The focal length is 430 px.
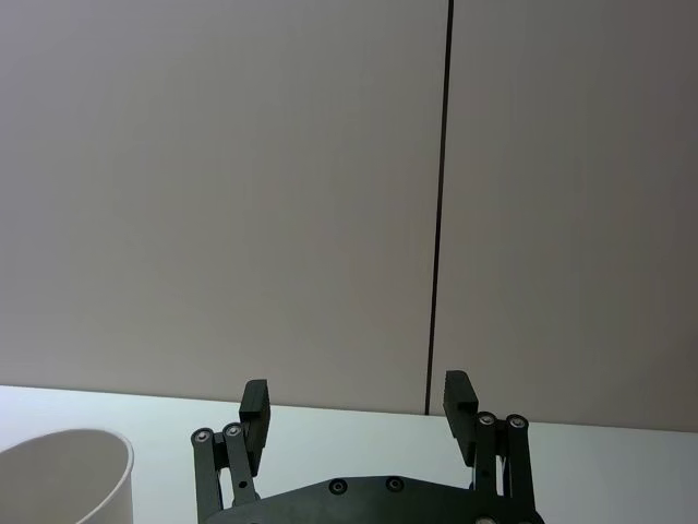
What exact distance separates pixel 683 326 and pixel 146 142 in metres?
0.524

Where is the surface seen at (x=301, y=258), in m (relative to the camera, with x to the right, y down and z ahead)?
(-0.042, -0.004, 0.415)

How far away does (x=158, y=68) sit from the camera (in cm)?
37.4

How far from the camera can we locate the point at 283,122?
377mm

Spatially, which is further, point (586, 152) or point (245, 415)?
point (586, 152)

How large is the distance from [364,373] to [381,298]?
8.8 centimetres

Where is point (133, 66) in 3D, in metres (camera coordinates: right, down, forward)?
(-0.187, -0.173, 0.375)

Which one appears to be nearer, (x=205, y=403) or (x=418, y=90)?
(x=418, y=90)

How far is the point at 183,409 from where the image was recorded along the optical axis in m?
0.461

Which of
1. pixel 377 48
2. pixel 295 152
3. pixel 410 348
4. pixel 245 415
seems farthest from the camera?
pixel 410 348

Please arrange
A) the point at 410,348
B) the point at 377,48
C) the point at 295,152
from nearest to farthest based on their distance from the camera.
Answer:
the point at 377,48 → the point at 295,152 → the point at 410,348

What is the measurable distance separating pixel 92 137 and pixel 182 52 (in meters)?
0.121

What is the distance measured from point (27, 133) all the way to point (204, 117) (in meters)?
0.177

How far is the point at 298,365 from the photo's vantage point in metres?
0.455

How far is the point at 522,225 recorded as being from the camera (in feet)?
1.244

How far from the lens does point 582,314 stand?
0.399 meters

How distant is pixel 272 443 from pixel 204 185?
0.255m

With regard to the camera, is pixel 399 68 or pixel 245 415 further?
pixel 399 68

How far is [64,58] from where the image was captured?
37.8 centimetres

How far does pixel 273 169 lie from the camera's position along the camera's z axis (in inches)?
15.40

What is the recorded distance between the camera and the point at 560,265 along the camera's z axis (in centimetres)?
38.6

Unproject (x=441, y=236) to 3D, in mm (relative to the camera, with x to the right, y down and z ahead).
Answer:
(87, -24, 392)

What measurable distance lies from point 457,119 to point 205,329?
0.322 metres
